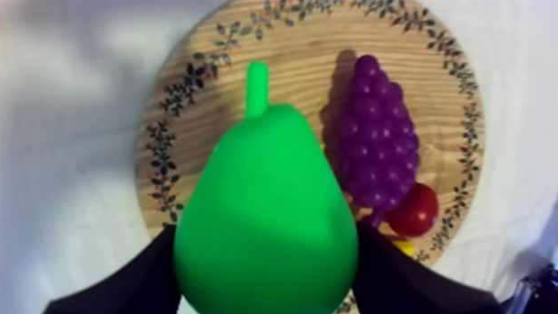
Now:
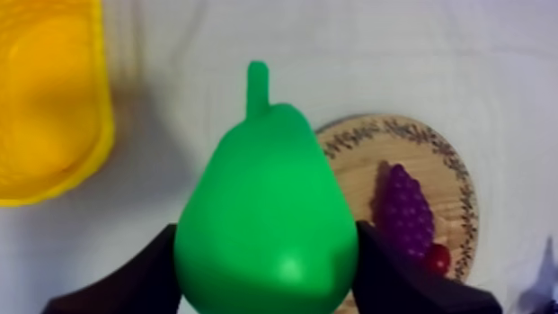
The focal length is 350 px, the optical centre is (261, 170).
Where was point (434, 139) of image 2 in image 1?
[431, 26]
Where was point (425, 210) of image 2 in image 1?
[407, 133]
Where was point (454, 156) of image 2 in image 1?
[459, 57]
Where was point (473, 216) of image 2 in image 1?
[477, 149]
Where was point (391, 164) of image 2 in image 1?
[358, 55]
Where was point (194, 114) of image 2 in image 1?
out of view
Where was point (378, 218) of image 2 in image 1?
[332, 137]
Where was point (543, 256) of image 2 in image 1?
[551, 211]
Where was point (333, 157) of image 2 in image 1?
[261, 37]
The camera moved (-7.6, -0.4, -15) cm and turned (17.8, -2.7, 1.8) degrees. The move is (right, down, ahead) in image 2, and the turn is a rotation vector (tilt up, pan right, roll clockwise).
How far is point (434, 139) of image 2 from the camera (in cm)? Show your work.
Same point in image 1: (431, 26)
Lens distortion: too large to triangulate
Estimated depth ≈ 42.4 cm
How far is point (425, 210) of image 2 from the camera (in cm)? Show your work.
Same point in image 1: (407, 133)
Lens distortion: too large to triangulate
Estimated depth ≈ 38.4 cm
